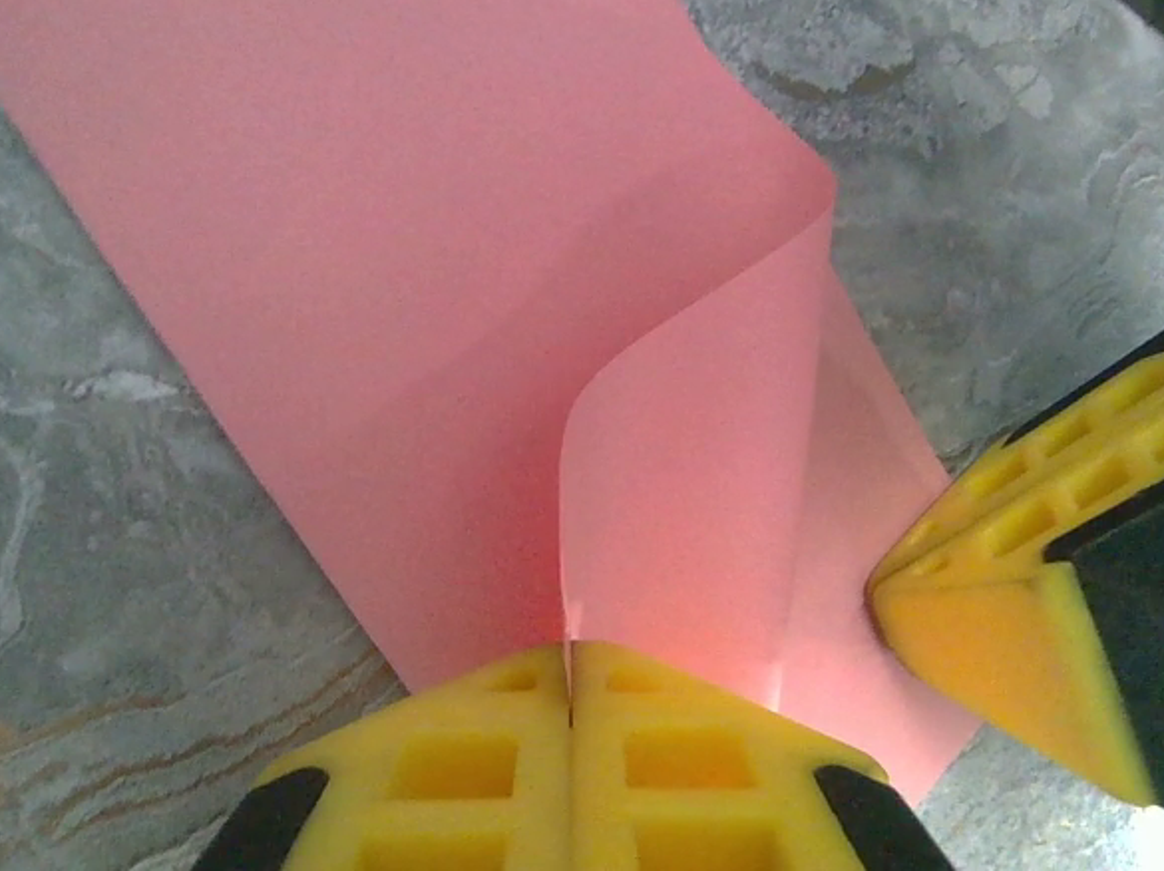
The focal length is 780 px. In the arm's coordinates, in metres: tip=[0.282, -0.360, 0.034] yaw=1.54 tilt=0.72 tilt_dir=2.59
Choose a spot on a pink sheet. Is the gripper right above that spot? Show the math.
Pink sheet: at (440, 203)
Going straight down, the gripper lands at: (519, 666)
Offset right in the image ≈ -0.013 m
Offset up in the image ≈ 0.064 m
Image right, in the arm's axes = (cos(yaw), sin(yaw)) = (cos(1.54), sin(1.54)) = (0.031, 1.000)
Image up, in the arm's axes = (-sin(yaw), cos(yaw)) = (-1.000, 0.031)
Move = offset right × image right + offset up × image up = -0.013 × (0.031, 1.000) + 0.064 × (-1.000, 0.031) = (-0.064, -0.011) m
Goal = tip + move = (0.282, -0.360) + (-0.064, -0.011) = (0.218, -0.371) m
Length of the move = √((-0.064)² + (-0.011)²) = 0.065 m
Lined up (within 0.02 m)? 0.065 ≥ 0.02, so no
